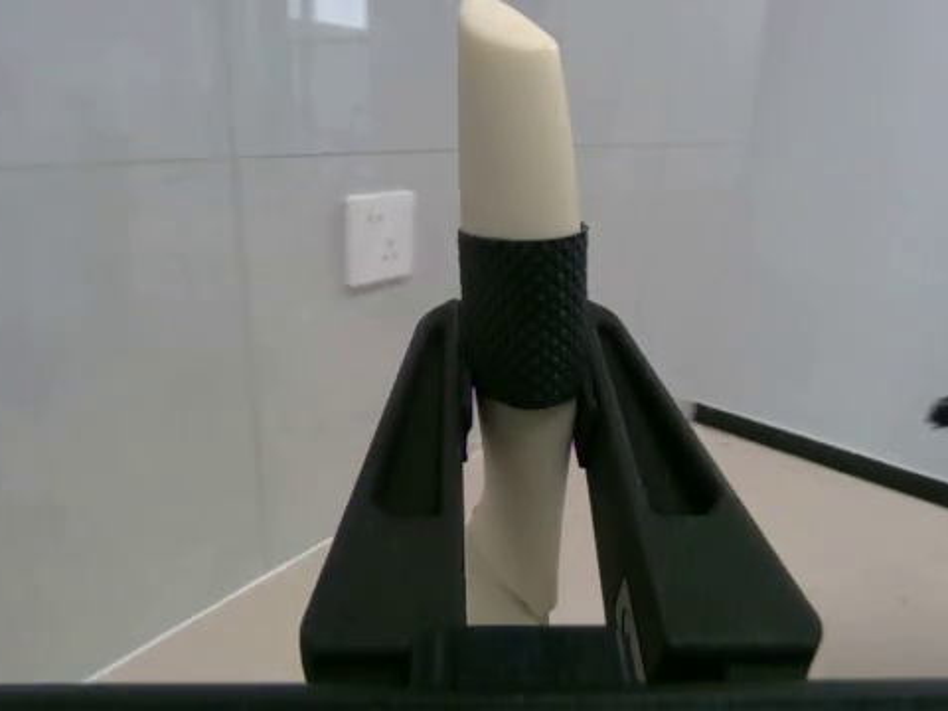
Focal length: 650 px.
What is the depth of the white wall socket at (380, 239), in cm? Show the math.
Real size ~ 8.4 cm
Edge pixels: (380, 192), (380, 283)
Size in the image = 283 - 192 = 91 px
Distance from the camera = focal length * real size / size in the image = 650 * 8.4 / 91 = 60.0 cm
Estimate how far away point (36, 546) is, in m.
0.45
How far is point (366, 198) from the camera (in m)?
0.57
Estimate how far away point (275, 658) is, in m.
0.53
